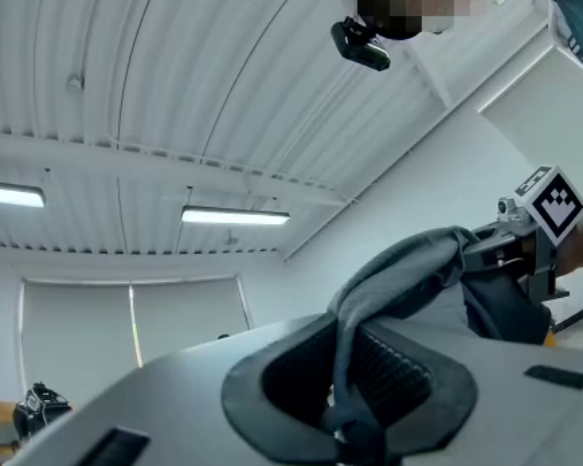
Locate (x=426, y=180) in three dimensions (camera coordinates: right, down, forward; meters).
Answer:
(1.501, -0.574, 1.898)

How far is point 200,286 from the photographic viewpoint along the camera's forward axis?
3088 millimetres

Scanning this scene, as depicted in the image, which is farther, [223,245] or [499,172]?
[223,245]

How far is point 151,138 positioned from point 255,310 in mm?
2762

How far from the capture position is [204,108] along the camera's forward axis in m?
1.25

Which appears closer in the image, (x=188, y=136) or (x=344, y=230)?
(x=188, y=136)

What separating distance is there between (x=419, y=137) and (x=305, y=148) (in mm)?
1299

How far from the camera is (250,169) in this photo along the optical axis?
75.15 inches

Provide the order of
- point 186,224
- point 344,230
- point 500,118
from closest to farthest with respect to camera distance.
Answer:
point 500,118, point 186,224, point 344,230

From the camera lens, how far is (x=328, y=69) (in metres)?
1.17

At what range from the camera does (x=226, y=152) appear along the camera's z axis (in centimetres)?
165.4

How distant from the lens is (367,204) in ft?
8.40

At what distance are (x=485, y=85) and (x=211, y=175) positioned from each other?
2.96 metres

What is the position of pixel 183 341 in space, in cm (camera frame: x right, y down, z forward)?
(-153.3, 151.0, 263.5)

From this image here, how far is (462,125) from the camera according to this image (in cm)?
148.3

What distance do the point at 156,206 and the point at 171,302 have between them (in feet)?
5.00

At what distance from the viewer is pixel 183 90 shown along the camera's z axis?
1.09 metres

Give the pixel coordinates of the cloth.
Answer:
(402, 266)
